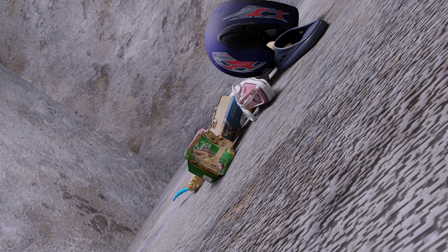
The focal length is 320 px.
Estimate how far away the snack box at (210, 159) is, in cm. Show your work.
Edges: (220, 136), (198, 176)
True size across the line of sight ≈ 12.9 cm
Size in pixels = √((220 - 198)² + (176 - 136)²) = 46 px
Distance from the camera = focal length × true size / size in pixels = 320 × 12.9 / 46 = 89.7 cm
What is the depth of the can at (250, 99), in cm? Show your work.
Edges: (251, 82), (248, 117)
True size across the line of sight ≈ 12.2 cm
Size in pixels = √((251 - 248)² + (117 - 82)²) = 35 px
Distance from the camera = focal length × true size / size in pixels = 320 × 12.2 / 35 = 111.5 cm
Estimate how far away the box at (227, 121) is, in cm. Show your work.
Edges: (233, 95), (219, 135)
True size across the line of sight ≈ 13.3 cm
Size in pixels = √((233 - 219)² + (135 - 95)²) = 42 px
Distance from the camera = focal length × true size / size in pixels = 320 × 13.3 / 42 = 101.3 cm
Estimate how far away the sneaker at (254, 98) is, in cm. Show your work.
Edges: (233, 84), (255, 118)
True size across the line of sight ≈ 12.2 cm
Size in pixels = √((255 - 233)² + (118 - 84)²) = 40 px
Distance from the camera = focal length × true size / size in pixels = 320 × 12.2 / 40 = 97.6 cm
